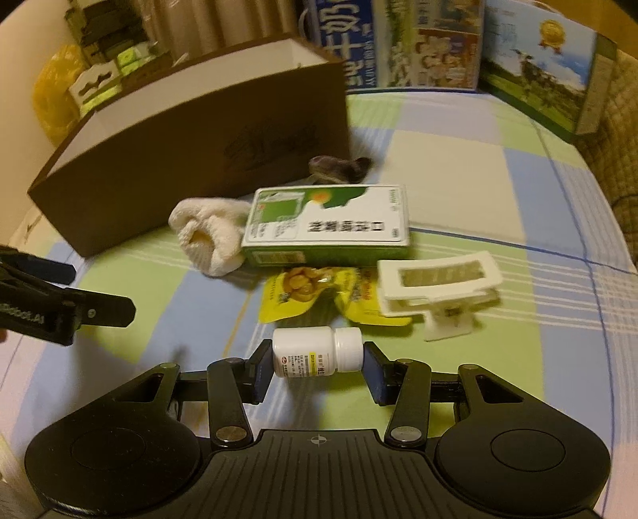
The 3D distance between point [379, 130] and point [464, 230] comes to 19.0 centimetres.
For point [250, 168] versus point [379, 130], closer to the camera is point [250, 168].
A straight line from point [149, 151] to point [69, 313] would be 17.7 centimetres long.
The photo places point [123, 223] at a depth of 26.9 centimetres.
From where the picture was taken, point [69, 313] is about 10.4 centimetres away.
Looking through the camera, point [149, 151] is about 22.0 centimetres away.
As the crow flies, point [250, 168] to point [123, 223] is 15.3 centimetres.
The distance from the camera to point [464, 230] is 23.9 centimetres.
